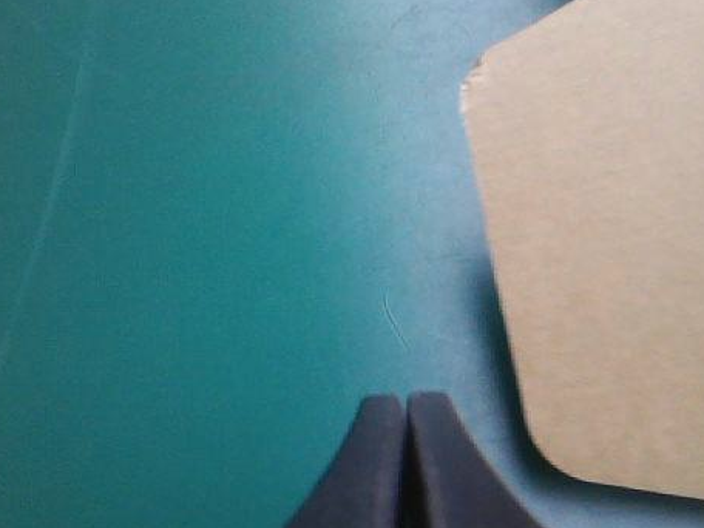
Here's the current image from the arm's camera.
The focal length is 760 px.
Operator: So is point [240, 439] further from the camera than 5 in, would you say? Answer yes or no.
Robot: yes
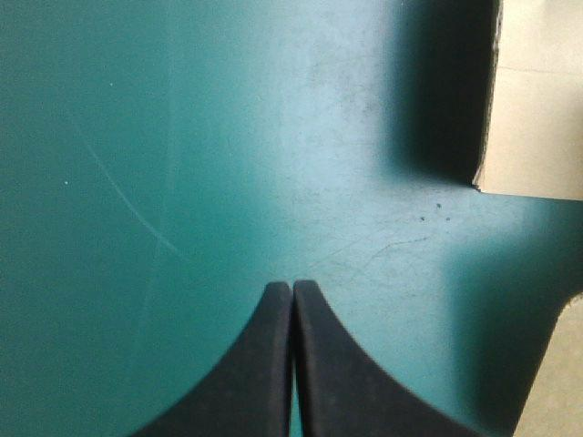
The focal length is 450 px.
Operator: So is point [403, 158] further from the camera than 20 in, would you say? Answer yes or no.
Robot: no
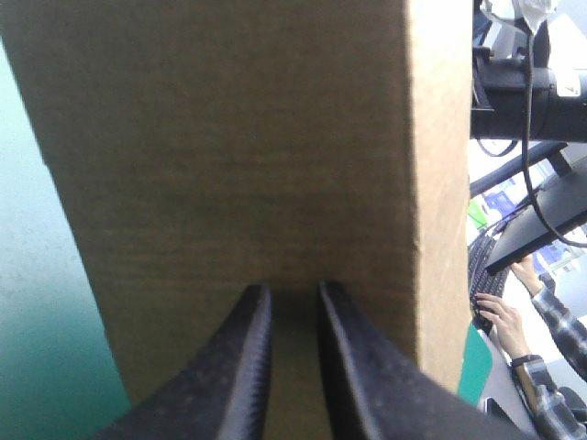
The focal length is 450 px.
Operator: So is point [348, 198] further from the camera than 2 in, would you say? Answer yes or no.
Robot: yes
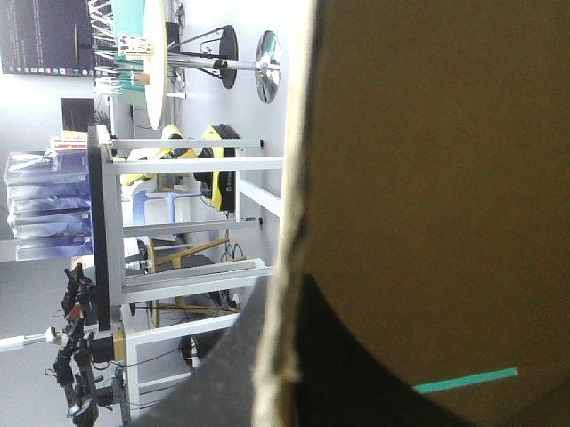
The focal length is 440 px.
Operator: So is point [73, 86] further from the camera than 530 in, would you say? Answer yes or no.
Robot: no
